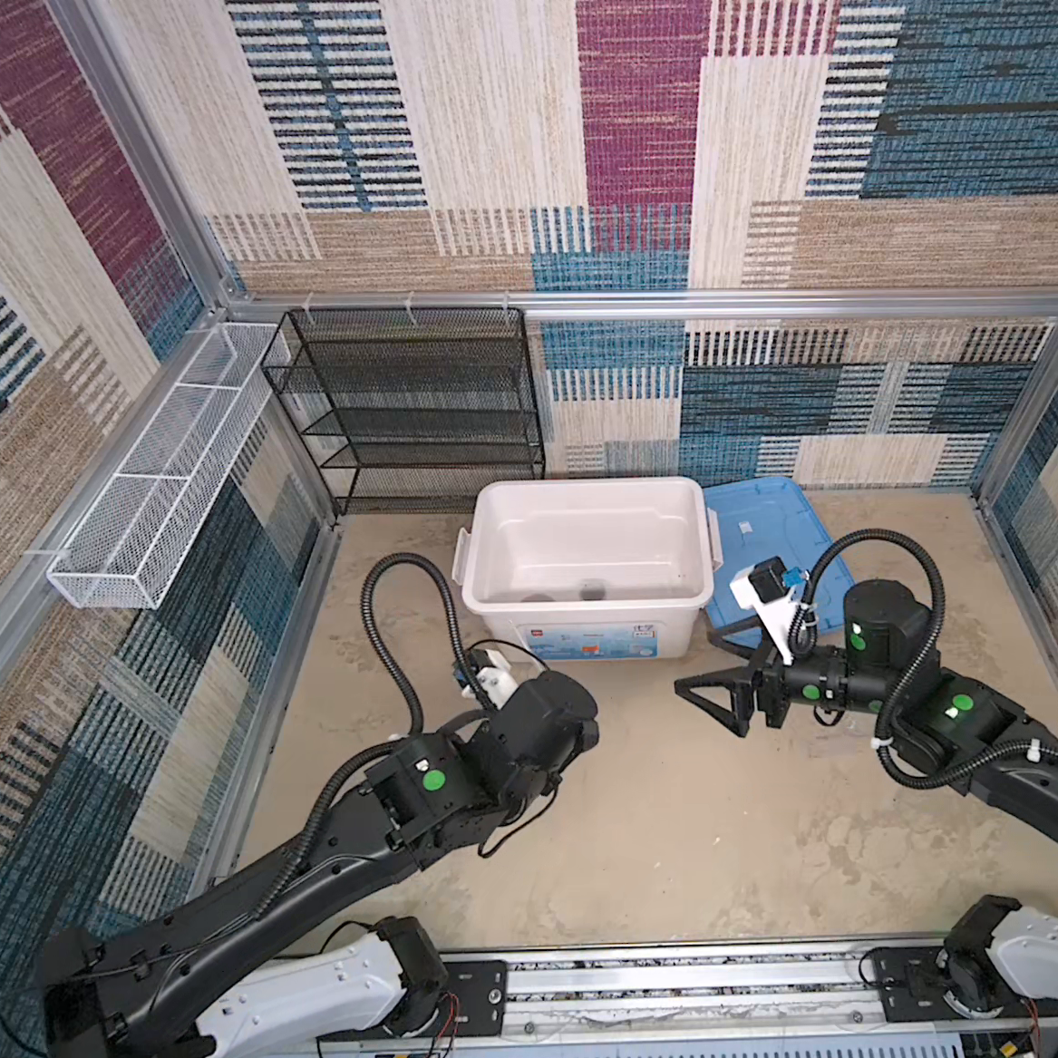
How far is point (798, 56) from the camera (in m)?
0.762
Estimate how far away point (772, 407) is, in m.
1.152
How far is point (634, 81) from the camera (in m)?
0.773
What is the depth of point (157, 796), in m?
0.806
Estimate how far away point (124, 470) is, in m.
0.724
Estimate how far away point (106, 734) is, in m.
0.739
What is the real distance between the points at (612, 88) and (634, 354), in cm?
35.7
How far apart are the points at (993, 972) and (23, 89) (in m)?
1.242
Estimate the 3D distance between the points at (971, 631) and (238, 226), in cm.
117.5
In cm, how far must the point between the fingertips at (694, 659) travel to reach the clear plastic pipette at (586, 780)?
30.1
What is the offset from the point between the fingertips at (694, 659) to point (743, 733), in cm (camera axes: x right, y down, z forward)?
3.9, 5.8, -7.1
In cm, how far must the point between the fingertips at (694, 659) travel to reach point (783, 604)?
12.7
